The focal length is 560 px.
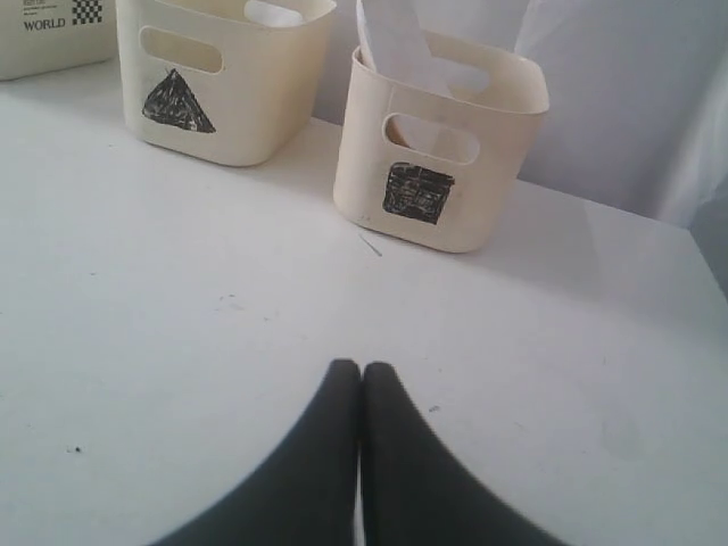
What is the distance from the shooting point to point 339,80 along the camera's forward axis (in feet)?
2.538

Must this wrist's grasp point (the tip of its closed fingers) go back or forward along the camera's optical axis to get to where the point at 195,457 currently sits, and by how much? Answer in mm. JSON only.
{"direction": "forward", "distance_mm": 178}

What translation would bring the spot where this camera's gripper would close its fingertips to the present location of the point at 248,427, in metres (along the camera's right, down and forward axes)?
(-0.064, 0.069, 0.200)

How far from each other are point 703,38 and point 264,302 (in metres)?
0.578

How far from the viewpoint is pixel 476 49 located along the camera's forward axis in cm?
62.5

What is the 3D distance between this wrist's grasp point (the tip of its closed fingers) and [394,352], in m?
0.278

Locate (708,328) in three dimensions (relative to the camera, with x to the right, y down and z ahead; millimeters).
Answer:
(306, 71, 502)

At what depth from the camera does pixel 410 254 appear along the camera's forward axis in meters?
0.510

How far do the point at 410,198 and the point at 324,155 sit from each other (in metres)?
0.209

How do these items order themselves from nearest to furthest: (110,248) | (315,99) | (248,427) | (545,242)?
(248,427), (110,248), (545,242), (315,99)

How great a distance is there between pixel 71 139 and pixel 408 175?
34.5cm

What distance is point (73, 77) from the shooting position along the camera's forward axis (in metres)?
0.703

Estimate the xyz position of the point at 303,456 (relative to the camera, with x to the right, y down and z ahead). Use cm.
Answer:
(-0.8, 2.9, 7.9)

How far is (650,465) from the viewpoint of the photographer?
1.159 ft

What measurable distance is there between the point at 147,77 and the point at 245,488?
532 millimetres

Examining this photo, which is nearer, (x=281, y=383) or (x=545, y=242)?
(x=281, y=383)

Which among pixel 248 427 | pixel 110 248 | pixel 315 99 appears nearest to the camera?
pixel 248 427

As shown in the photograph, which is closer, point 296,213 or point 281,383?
point 281,383

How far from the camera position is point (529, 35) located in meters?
0.685

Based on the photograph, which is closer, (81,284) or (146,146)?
(81,284)

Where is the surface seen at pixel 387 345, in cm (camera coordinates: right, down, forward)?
(1.8, 6.9, 40.0)

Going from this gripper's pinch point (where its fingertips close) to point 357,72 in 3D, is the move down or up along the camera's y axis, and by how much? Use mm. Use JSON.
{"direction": "up", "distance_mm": 169}

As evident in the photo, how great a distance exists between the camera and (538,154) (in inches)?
29.51

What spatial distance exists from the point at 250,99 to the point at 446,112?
0.666 feet

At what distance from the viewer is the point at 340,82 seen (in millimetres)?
775

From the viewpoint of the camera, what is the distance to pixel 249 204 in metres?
0.531

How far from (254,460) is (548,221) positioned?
44.8 cm
